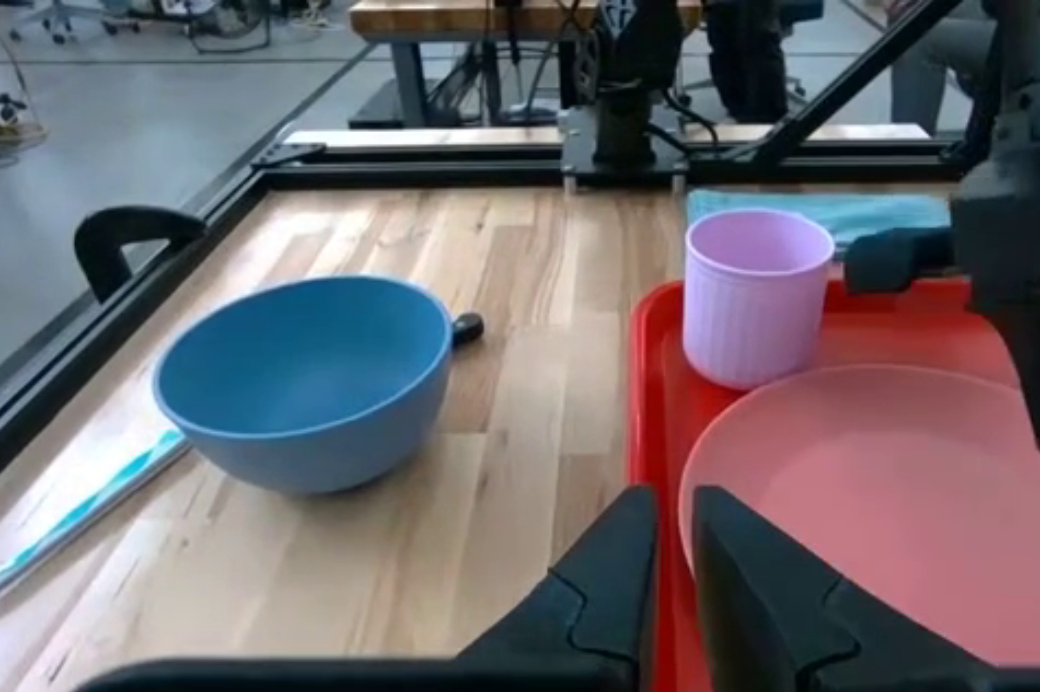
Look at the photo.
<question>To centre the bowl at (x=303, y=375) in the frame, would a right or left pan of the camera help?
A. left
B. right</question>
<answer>A</answer>
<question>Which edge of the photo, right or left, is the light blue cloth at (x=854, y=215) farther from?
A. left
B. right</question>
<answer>A</answer>
